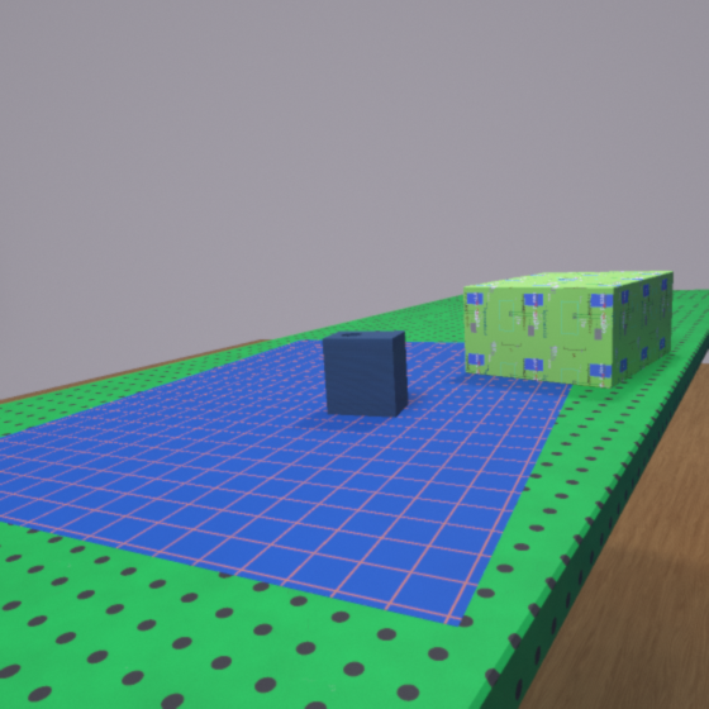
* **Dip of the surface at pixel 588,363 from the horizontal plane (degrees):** 90
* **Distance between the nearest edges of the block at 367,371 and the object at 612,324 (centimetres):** 13.2
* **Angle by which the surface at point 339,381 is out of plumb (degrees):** 0
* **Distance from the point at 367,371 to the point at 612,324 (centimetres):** 22.5
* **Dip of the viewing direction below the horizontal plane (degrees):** 10
